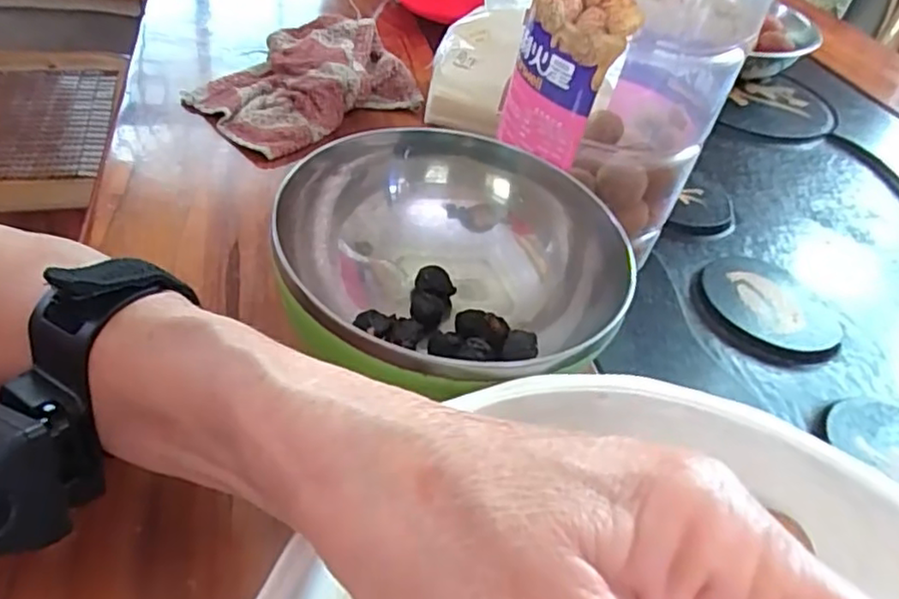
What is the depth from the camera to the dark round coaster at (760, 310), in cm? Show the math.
Edge pixels: (697, 274), (840, 345)
Physical span parallel to the image plane ≈ 9.4 cm
Span in pixels = √((840 − 697)² + (345 − 274)²) = 160 px
Focal length ≈ 660 px
Distance from the camera = focal length × physical span / span in pixels = 660 × 9.4 / 160 = 38.8 cm
